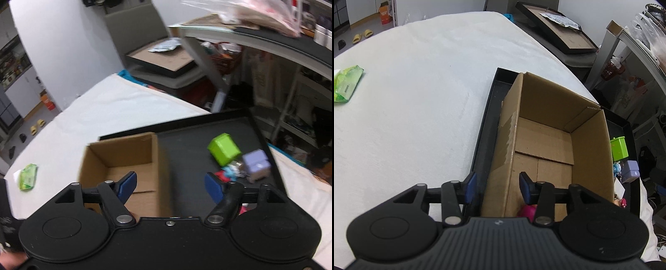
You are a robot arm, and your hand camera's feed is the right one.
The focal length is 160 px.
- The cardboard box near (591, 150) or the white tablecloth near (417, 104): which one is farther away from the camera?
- The white tablecloth lies farther out.
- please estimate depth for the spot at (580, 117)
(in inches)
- It's about 8.7in away.
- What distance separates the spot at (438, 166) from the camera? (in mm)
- The spot at (438, 166) sits about 206mm away.
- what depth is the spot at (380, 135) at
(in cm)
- The depth is 20.1cm.
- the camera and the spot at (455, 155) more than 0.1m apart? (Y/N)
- Y
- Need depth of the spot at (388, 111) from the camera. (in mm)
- The depth is 223mm.
